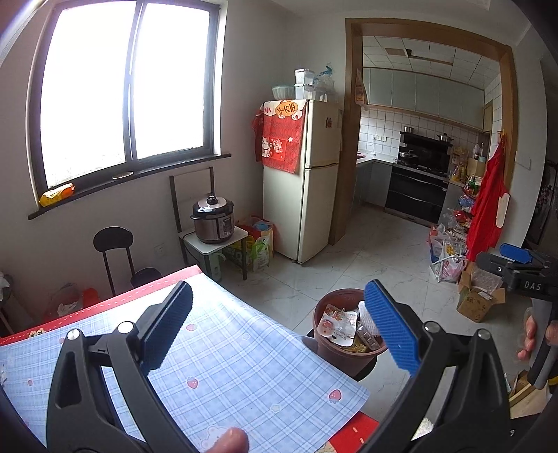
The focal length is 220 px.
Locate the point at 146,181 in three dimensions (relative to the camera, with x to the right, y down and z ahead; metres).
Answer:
(-0.857, -0.274, 1.173)

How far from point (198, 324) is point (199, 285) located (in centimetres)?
14.8

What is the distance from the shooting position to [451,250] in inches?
63.79

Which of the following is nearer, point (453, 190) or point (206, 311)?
point (206, 311)

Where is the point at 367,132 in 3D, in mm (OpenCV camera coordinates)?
(1548, -1604, 3304)

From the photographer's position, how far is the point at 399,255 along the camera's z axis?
2.041 m

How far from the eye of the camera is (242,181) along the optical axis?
1.839m

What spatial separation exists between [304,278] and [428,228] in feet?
7.400

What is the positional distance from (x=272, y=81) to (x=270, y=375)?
212.4 cm

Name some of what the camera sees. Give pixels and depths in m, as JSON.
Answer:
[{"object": "blue checked tablecloth", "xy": [223, 362], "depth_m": 0.387}, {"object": "bin", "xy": [334, 355], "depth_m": 0.463}]

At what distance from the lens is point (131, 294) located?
53.0cm

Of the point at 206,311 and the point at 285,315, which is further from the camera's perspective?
the point at 285,315

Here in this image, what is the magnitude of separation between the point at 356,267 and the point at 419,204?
1722 millimetres

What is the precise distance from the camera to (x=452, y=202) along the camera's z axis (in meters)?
2.243

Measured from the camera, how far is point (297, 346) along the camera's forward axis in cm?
40.1

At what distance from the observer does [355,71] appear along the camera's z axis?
147.6cm

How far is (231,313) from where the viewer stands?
0.506m

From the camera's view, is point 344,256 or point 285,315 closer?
point 285,315
